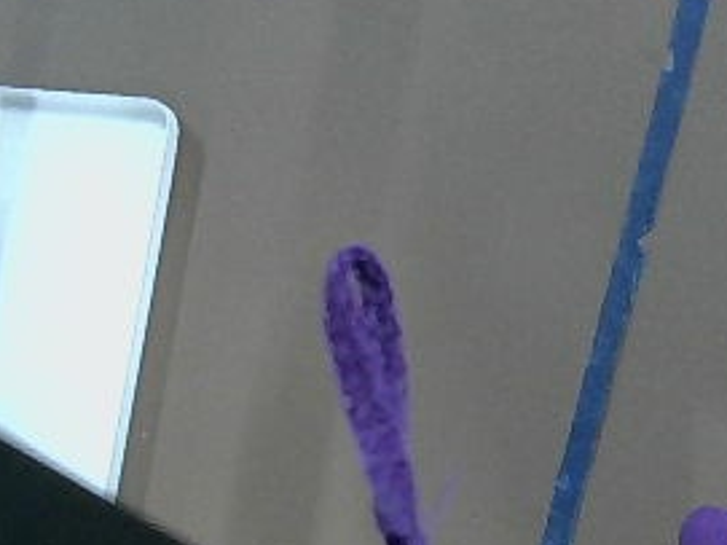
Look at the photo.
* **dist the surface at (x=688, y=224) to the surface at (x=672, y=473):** 8.0 cm.
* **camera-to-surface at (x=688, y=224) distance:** 40.9 cm.
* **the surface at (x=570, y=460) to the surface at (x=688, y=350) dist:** 5.2 cm.
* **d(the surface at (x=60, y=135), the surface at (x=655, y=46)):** 23.0 cm.
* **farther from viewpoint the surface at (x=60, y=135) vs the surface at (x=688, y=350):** The surface at (x=60, y=135).
